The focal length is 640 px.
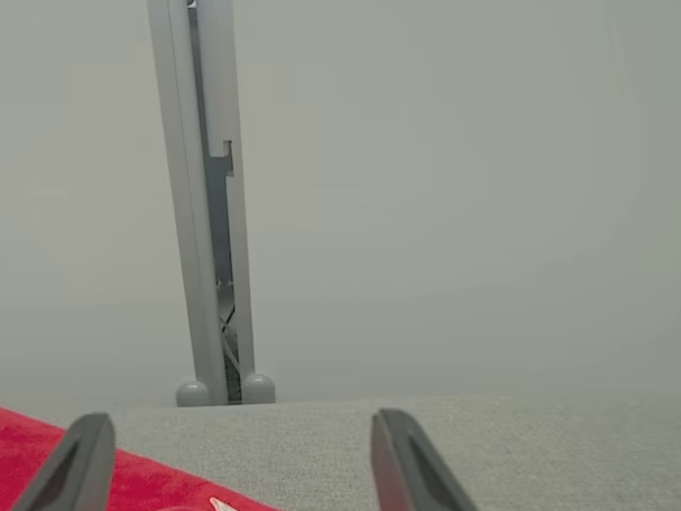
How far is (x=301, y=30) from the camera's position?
0.642 m

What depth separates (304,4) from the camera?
637mm

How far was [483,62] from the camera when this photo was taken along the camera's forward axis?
2.192ft

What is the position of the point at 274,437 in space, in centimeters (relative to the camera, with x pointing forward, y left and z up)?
(38.5, 4.1, -11.2)

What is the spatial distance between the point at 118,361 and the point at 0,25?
1.177 feet

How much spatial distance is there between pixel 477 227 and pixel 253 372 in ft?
0.960

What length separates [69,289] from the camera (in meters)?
0.675

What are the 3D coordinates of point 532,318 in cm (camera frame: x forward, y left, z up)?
(75.0, -20.8, -7.2)

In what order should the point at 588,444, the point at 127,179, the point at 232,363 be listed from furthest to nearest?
the point at 232,363 > the point at 127,179 > the point at 588,444

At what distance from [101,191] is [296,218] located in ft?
0.670

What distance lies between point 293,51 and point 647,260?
42.8cm

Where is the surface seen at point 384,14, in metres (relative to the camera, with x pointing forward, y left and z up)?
(0.646, -0.035, 0.216)

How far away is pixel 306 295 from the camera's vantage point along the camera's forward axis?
719 mm

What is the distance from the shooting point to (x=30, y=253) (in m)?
0.659

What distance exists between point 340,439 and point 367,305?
348 millimetres

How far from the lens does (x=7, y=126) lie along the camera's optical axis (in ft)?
2.045

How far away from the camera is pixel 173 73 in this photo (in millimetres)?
639

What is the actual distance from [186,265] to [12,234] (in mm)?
188

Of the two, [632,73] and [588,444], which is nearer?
[588,444]

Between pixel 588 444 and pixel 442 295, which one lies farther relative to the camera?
pixel 442 295

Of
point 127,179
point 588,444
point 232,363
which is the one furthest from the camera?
point 232,363

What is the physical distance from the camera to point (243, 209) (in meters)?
0.686
